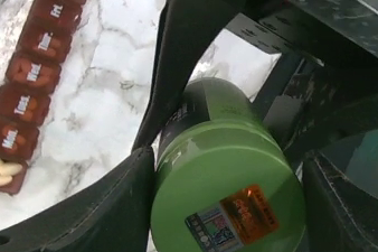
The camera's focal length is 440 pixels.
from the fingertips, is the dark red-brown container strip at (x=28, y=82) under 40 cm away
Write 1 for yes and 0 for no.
1
